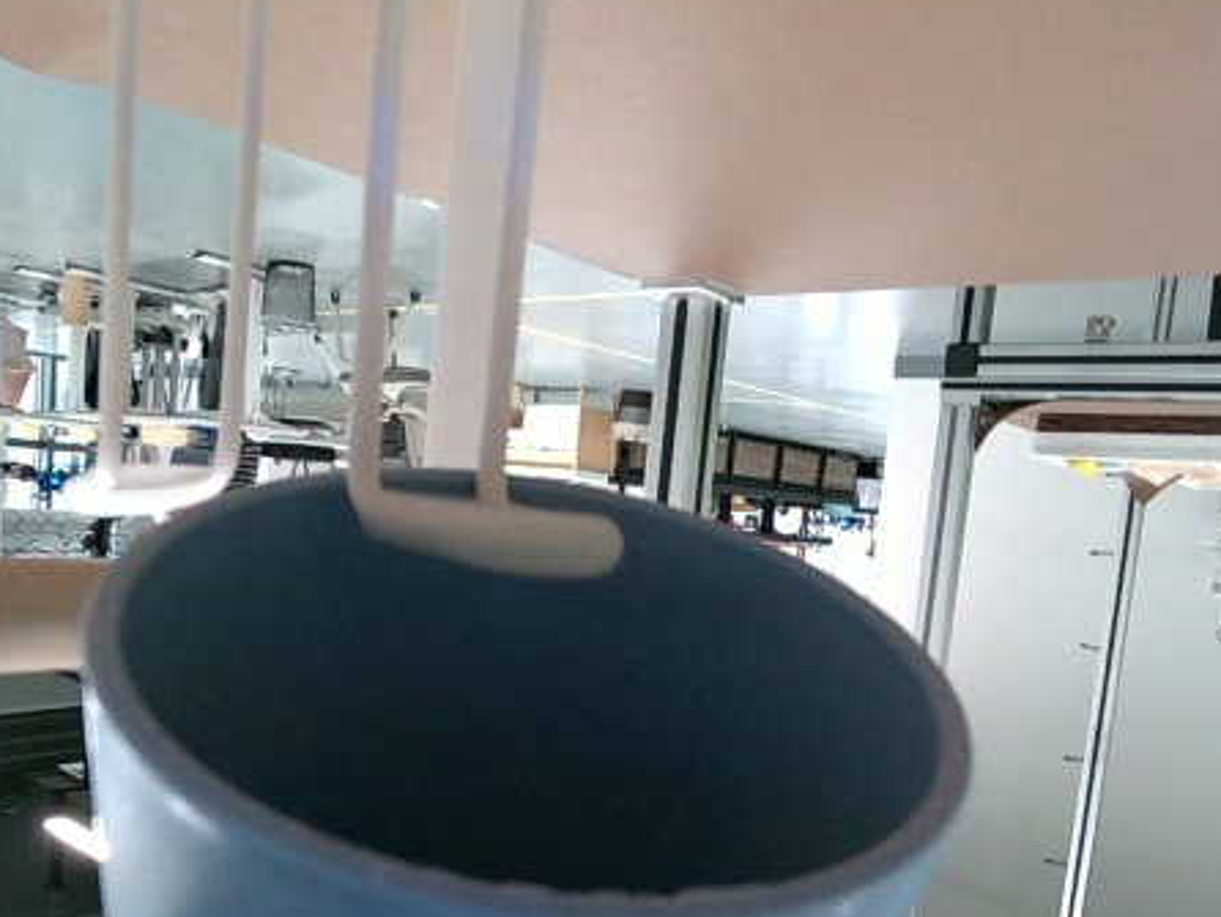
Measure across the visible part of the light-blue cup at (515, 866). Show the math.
Physical span ≈ 7.0 cm
Endpoints: (105, 866), (932, 866)
Apparent span = 932 − 105 = 827 px
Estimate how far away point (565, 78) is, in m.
0.386
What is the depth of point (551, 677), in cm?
13.8
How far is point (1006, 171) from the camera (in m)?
0.454
